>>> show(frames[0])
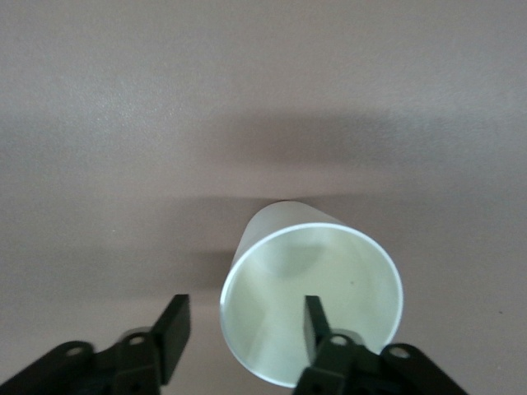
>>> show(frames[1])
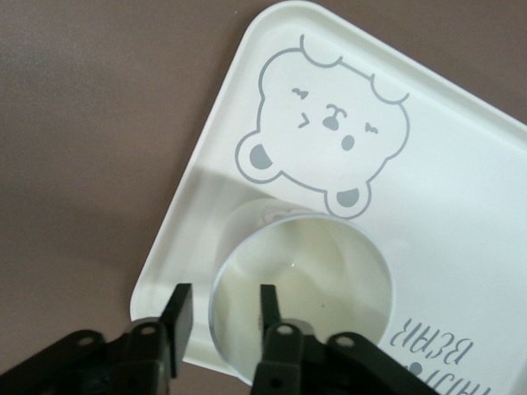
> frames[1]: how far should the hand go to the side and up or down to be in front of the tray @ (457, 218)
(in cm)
right by 15.1 / up by 3.5
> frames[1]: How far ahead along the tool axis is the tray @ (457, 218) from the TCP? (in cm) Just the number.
6.6
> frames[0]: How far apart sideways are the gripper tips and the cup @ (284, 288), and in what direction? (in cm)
right by 2.2
